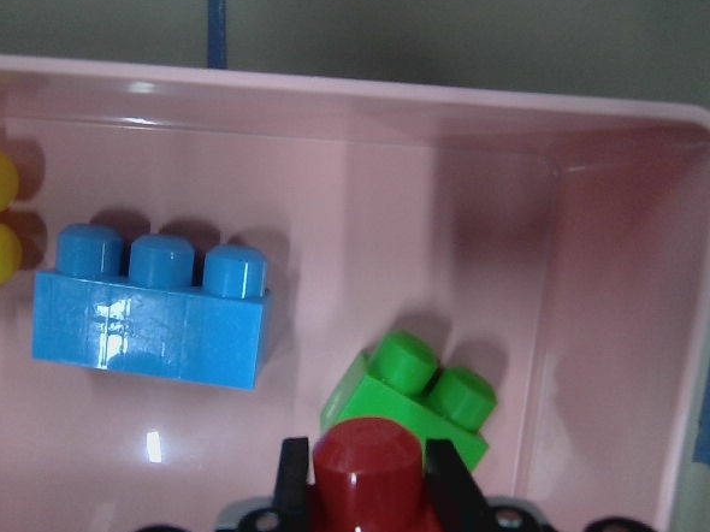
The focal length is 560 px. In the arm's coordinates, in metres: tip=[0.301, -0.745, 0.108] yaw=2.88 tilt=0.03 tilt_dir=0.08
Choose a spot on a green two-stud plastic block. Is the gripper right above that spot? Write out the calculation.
Green two-stud plastic block: at (398, 384)
Going straight down, the gripper lands at: (369, 473)
Offset right in the image ≈ 0.016 m
Offset up in the image ≈ 0.001 m
Image right, in the arm's axes = (cos(yaw), sin(yaw)) = (cos(2.88), sin(2.88)) = (-0.966, 0.259)
Image up, in the arm's axes = (-sin(yaw), cos(yaw)) = (-0.259, -0.966)
Move = offset right × image right + offset up × image up = 0.016 × (-0.966, 0.259) + 0.001 × (-0.259, -0.966) = (-0.016, 0.003) m
Target = tip + move = (0.301, -0.745) + (-0.016, 0.003) = (0.285, -0.742) m
Distance to move = √((-0.016)² + 0.003²) = 0.016 m
Lined up (within 0.02 m)? 0.016 < 0.02, so yes
